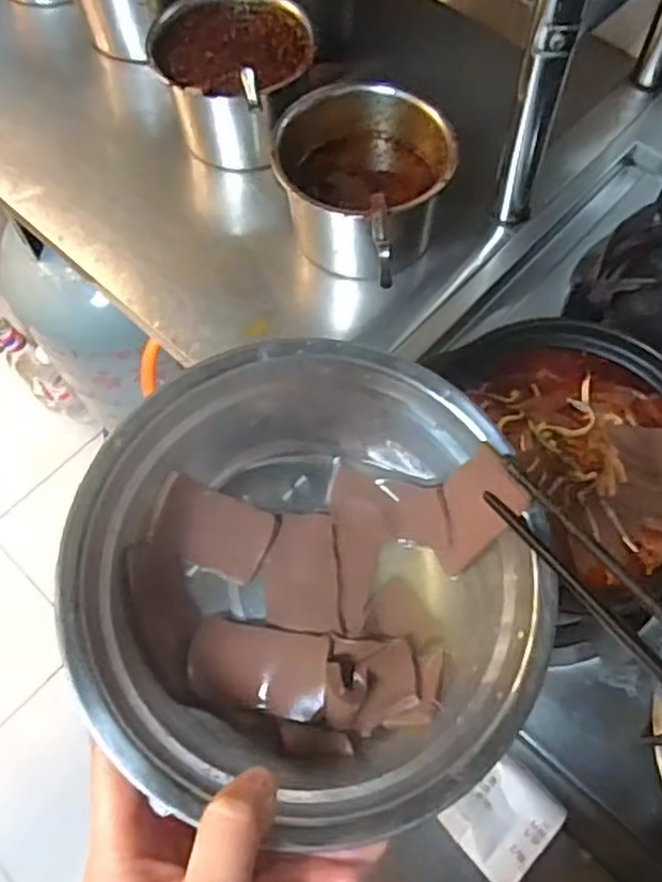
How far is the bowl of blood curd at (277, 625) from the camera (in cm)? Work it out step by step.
Edges: (316, 338), (316, 851)
Real size: about 21.6 cm
Apparent size = 851 - 338 = 513 px
Focal length: about 750 px
Depth = focal length * real size / apparent size = 750 * 21.6 / 513 = 31.6 cm
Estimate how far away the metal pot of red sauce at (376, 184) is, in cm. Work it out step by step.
Edges: (380, 82), (382, 287)
Real size: about 18.7 cm
Apparent size = sqrt((382 - 380)^2 + (287 - 82)^2) = 205 px
Depth = focal length * real size / apparent size = 750 * 18.7 / 205 = 68.4 cm
